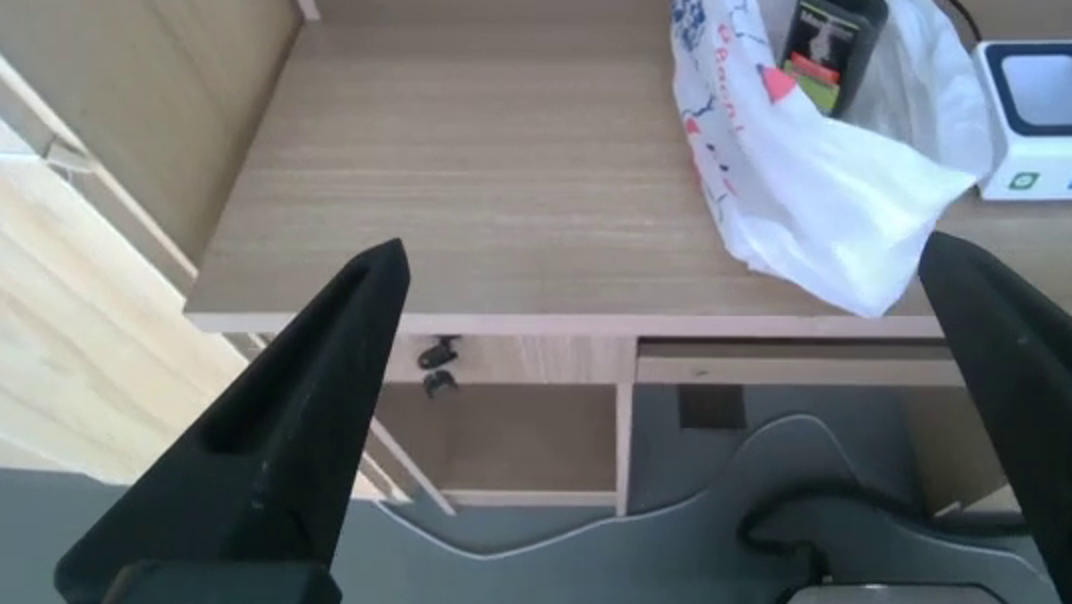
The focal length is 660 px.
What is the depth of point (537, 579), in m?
1.013
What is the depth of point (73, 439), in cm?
83.3
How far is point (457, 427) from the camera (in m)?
1.025
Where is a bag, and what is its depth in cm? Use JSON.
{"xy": [829, 193], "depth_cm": 38.7}
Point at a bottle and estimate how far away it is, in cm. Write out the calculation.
Position in the image: (843, 13)
Edge pixels: (796, 10), (877, 40)
Span in pixels = sqrt((877 - 796)^2 + (40 - 10)^2) = 86 px
Real span ≈ 6.3 cm
Distance = focal length * real span / span in pixels = 660 * 6.3 / 86 = 48.3 cm
